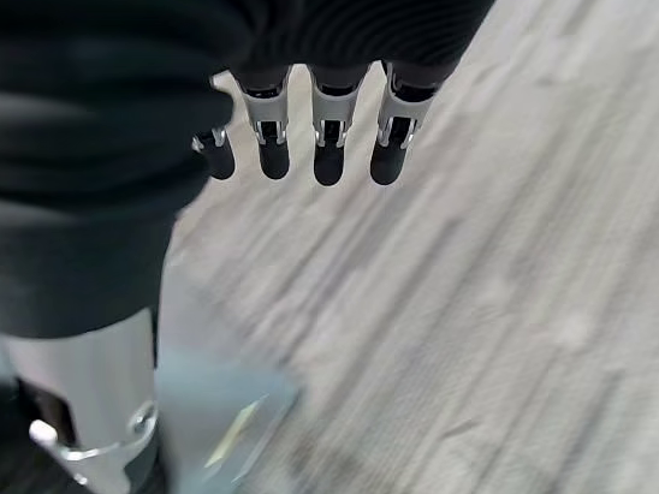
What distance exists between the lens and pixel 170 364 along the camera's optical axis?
36.1 centimetres

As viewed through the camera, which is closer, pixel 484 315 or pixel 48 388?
pixel 48 388

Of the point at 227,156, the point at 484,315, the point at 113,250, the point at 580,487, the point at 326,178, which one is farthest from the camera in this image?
the point at 484,315

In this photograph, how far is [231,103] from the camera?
75 mm

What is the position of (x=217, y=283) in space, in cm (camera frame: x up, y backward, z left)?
(-7.4, -76.6, 23.2)

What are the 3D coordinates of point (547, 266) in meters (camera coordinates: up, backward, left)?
(-0.029, -0.583, -0.315)

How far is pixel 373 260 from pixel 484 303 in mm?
186

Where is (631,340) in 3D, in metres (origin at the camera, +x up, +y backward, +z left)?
(-0.121, -0.514, -0.384)

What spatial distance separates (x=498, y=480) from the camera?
48.8 centimetres

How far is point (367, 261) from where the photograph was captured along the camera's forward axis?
675mm

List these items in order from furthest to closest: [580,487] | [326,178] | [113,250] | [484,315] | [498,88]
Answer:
[498,88]
[484,315]
[580,487]
[326,178]
[113,250]

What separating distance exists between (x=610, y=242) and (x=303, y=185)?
51.8 cm

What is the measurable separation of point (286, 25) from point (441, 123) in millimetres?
742

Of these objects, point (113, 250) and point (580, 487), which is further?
point (580, 487)

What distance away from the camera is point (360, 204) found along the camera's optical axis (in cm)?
73.2

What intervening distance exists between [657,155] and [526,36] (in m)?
0.33

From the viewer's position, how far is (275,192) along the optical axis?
2.690 ft

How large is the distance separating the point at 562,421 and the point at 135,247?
58.5cm

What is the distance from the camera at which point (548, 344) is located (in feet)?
1.77

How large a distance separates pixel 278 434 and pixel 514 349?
0.37 m

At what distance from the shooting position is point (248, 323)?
2.295ft

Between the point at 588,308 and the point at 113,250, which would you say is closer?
the point at 113,250

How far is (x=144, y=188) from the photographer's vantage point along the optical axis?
61 mm
